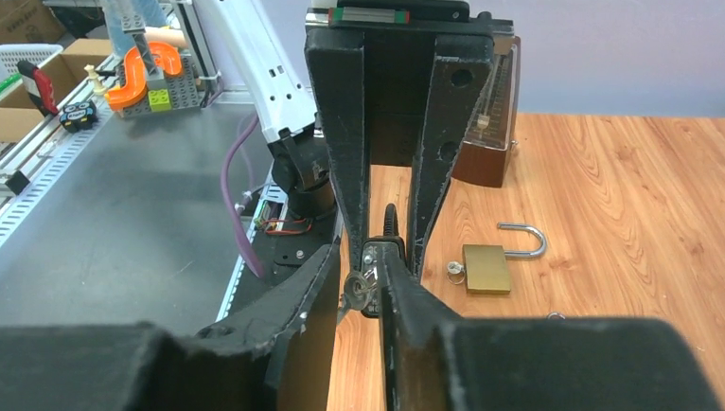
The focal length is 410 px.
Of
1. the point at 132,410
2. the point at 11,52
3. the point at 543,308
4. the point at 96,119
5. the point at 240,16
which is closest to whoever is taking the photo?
the point at 132,410

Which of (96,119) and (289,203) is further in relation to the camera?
(96,119)

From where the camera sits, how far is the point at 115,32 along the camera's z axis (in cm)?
81.4

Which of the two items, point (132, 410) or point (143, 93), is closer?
point (132, 410)

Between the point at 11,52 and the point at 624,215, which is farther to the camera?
the point at 11,52

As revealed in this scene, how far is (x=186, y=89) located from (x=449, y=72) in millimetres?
731

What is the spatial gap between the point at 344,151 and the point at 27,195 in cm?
68.0

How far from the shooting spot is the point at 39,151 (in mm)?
699

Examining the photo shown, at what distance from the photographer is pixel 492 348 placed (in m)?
0.032

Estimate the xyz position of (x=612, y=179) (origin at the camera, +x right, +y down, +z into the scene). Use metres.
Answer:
(0.378, -0.039, 0.598)

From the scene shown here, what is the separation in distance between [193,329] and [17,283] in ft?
0.832

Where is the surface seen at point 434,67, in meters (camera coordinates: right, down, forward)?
(0.026, -0.048, 0.142)

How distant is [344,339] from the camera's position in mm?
454

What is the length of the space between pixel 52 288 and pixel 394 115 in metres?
0.541

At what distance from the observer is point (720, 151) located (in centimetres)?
62.7

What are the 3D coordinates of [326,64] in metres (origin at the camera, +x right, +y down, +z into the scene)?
(-0.013, -0.050, 0.145)

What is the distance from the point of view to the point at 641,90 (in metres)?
0.714

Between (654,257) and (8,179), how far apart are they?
0.917 metres

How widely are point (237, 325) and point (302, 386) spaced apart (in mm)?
18

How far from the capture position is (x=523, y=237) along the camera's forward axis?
535 millimetres

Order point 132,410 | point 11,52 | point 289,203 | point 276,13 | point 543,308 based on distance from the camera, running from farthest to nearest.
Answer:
1. point 11,52
2. point 276,13
3. point 289,203
4. point 543,308
5. point 132,410

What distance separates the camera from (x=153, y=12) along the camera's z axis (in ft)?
2.723

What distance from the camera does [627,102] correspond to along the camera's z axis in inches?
28.87
